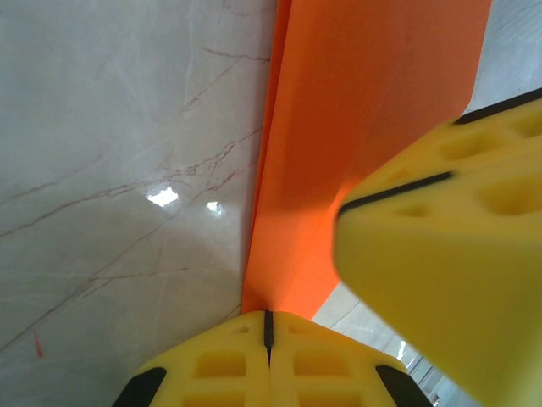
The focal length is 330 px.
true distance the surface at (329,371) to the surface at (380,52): 80 mm
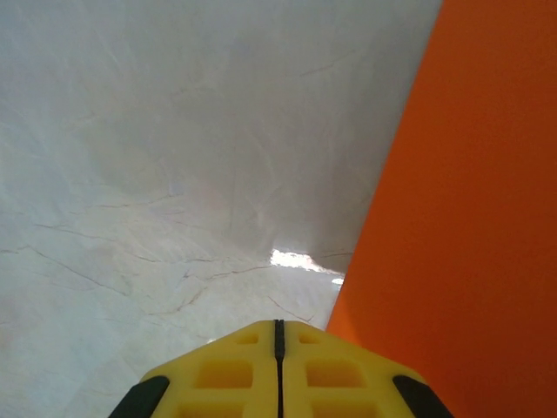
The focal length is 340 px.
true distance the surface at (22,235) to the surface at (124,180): 81 mm
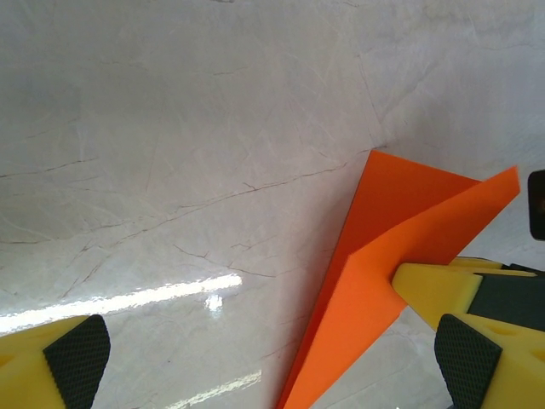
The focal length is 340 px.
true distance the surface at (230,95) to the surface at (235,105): 5 mm
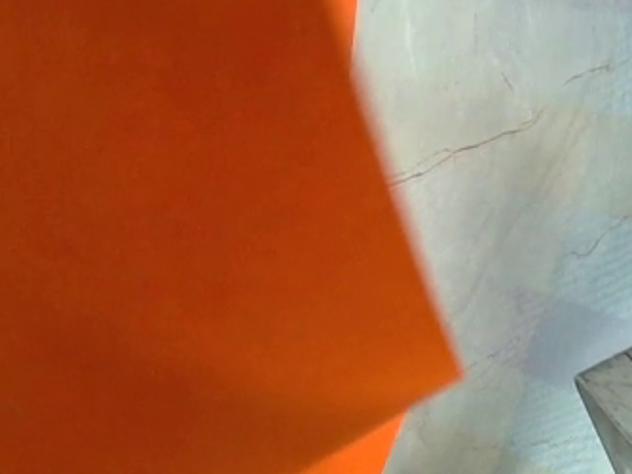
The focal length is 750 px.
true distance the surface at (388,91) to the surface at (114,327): 50 mm
